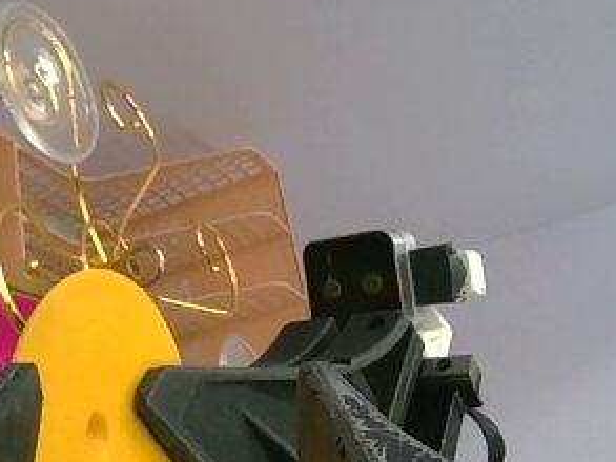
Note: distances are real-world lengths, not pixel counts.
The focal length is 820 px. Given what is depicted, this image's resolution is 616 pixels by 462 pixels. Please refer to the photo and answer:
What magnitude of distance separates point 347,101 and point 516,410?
0.429 metres

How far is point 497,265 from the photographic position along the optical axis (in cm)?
115.3

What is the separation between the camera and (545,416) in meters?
1.013

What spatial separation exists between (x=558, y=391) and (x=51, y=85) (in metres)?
0.845

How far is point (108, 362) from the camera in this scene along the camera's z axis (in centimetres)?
18.2

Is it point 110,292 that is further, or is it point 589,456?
point 589,456

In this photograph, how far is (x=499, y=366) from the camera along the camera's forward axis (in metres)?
1.068

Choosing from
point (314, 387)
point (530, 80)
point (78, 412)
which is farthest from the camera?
point (530, 80)

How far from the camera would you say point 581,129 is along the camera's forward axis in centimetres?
102.6

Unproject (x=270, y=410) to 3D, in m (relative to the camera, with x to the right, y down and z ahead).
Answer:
(-0.011, 0.051, 0.231)

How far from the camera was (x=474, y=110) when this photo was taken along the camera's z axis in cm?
98.3

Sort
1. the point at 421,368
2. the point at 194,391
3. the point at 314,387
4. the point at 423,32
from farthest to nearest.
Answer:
the point at 423,32, the point at 421,368, the point at 194,391, the point at 314,387

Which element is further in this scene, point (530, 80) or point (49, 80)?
point (530, 80)

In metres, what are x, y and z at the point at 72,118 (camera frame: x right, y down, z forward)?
(-0.101, -0.048, 0.340)

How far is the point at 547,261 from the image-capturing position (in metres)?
1.131

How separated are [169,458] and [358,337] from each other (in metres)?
0.094

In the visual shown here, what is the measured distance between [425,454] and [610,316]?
102.4cm

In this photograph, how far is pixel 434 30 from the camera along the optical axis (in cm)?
88.5

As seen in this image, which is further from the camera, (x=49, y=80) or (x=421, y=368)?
(x=49, y=80)

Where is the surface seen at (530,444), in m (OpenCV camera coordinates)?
(0.261, 0.254, 1.001)

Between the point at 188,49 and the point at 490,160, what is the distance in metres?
0.414

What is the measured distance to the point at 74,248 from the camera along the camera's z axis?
0.852m
